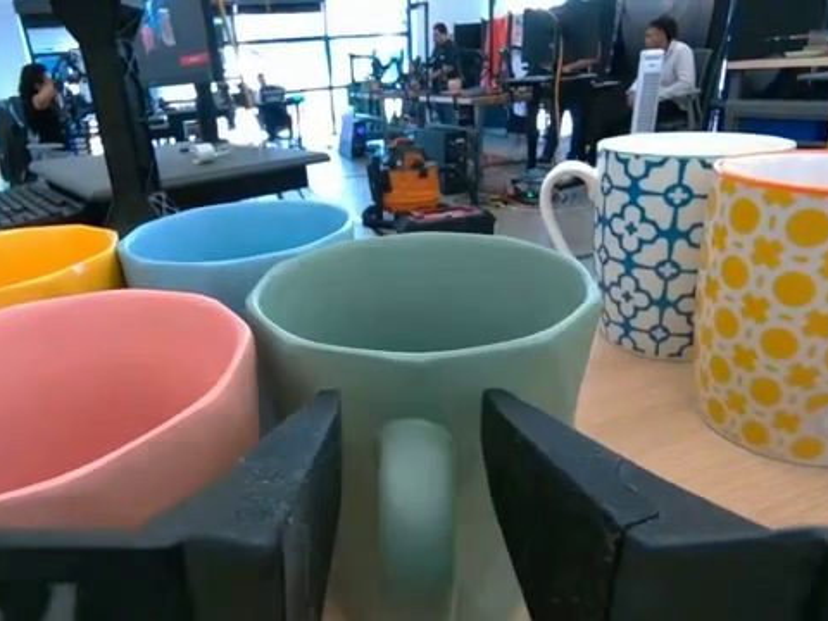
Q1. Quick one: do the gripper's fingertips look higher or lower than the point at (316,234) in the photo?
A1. lower

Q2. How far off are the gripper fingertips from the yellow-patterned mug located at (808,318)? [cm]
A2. approx. 16.0 cm

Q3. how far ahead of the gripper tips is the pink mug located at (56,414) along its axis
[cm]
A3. approx. 3.6 cm

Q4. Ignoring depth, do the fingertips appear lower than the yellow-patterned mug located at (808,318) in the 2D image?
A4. yes

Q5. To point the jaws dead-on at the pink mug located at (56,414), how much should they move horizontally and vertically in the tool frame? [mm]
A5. 95 mm to the left, 23 mm down

